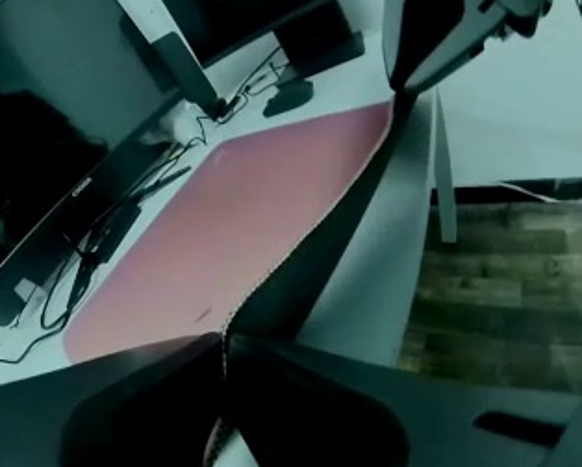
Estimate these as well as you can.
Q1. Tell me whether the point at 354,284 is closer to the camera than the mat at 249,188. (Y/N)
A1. Y

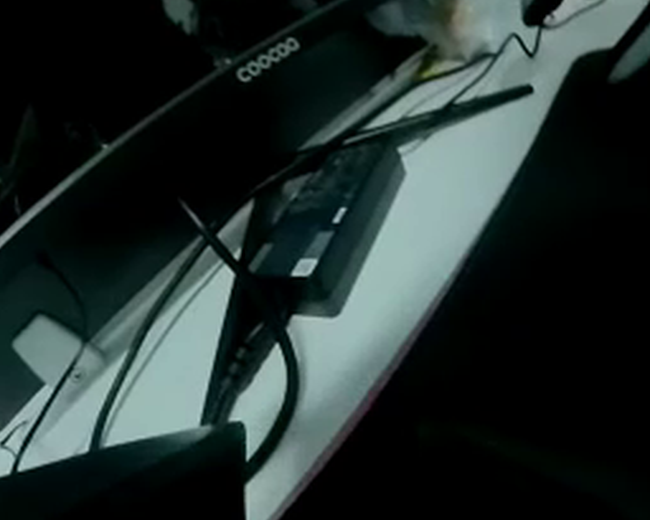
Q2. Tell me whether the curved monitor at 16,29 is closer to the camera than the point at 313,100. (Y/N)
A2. Y

